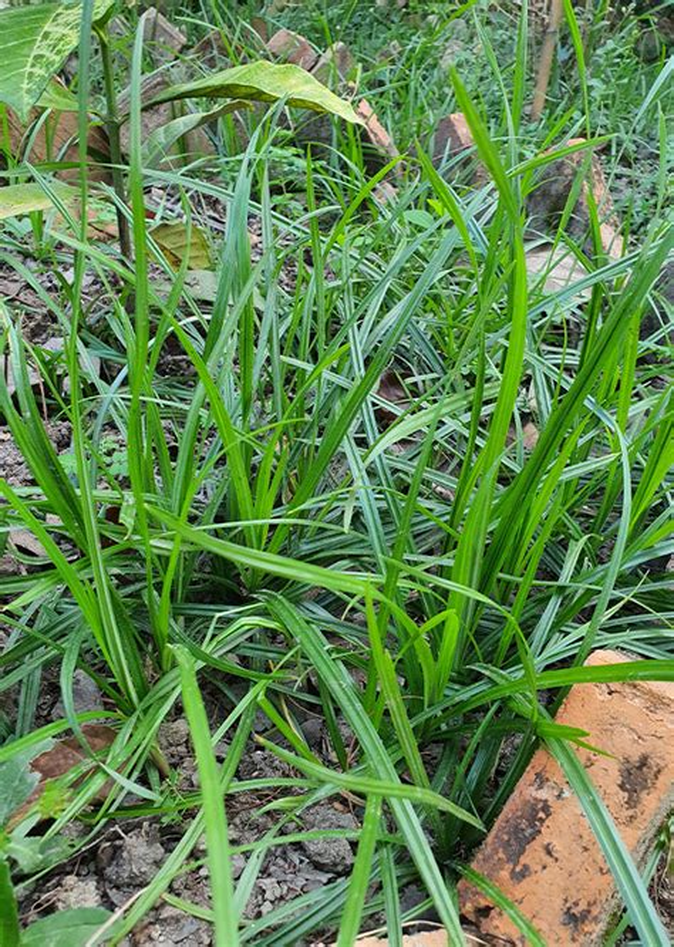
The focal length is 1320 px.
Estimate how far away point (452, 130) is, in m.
1.905
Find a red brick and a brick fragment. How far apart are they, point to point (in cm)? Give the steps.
Red brick: pixel (455, 142), depth ~ 190.5 cm
Brick fragment: pixel (559, 195), depth ~ 180.4 cm
Difference across the image ~ 16.5 cm
Depth difference = 190.5 - 180.4 = 10.1 cm
Distance = sqrt(difference across the image**2 + depth difference**2) = sqrt(16.5**2 + 10.1**2) = 19.3 cm
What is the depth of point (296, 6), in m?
2.458
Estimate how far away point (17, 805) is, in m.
0.900
